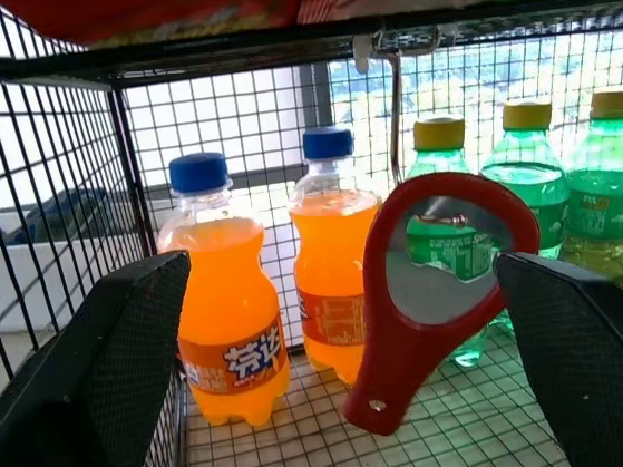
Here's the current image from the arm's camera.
[request] So how far away from us is point (498, 0) in this picture (centimeters)?
[reply] 11.3
[request] Point (272, 288) from point (426, 128), distance (centimeters)?
[reply] 12.9
[request] Estimate the extra distance from the camera to point (426, 128) compared with point (372, 377). Measure in centimeters.
[reply] 9.8
[request] Using depth, how far is point (221, 329) from point (372, 377) (centimeters)?
[reply] 10.6
[request] Find the distance between point (465, 254) and point (498, 0). Measure in centimeters.
[reply] 16.5
[request] If I'm looking through this camera, how far away is point (114, 51) (centimeters)?
[reply] 9.7
